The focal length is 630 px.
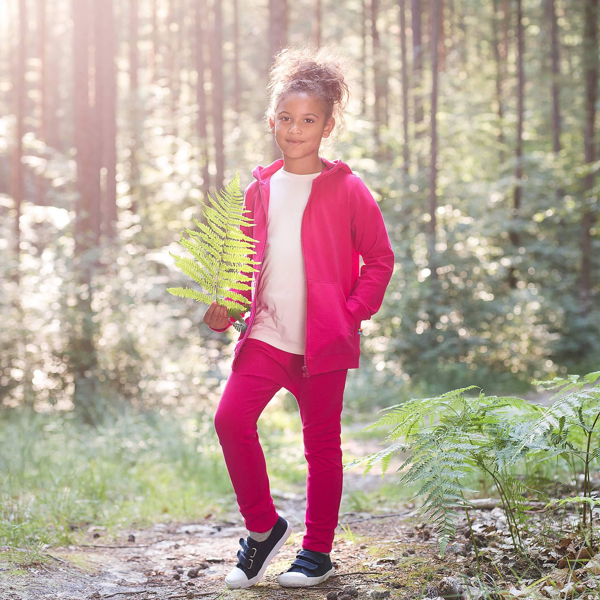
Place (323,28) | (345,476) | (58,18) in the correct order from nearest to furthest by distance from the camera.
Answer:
(345,476) → (323,28) → (58,18)

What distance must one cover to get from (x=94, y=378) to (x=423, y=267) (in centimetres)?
642

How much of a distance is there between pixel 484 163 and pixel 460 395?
17.0 meters

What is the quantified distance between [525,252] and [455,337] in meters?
4.92

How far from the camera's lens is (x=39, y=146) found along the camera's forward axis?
18422 mm

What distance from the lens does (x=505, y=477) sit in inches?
128

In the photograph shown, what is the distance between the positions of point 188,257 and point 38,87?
30028 millimetres

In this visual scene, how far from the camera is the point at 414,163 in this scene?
54.1 feet

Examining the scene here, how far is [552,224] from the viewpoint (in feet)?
53.7

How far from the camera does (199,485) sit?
521 centimetres

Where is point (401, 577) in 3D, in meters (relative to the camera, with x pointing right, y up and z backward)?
(0.44, -1.20, -2.71)

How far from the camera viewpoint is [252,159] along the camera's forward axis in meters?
17.1

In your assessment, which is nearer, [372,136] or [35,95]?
[372,136]

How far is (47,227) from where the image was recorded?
16.7 meters

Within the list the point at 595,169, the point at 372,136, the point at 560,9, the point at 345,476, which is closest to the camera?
the point at 345,476

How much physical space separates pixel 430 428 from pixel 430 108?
37.0ft

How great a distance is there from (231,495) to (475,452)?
9.65 feet

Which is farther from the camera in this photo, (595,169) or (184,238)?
(595,169)

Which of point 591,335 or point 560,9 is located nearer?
point 591,335

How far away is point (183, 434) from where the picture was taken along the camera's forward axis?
6.90 meters

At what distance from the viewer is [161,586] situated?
117 inches

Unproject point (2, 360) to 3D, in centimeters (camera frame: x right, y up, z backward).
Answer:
(-425, -87, -895)

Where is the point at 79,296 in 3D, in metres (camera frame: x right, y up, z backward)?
(-3.23, 0.05, -9.17)
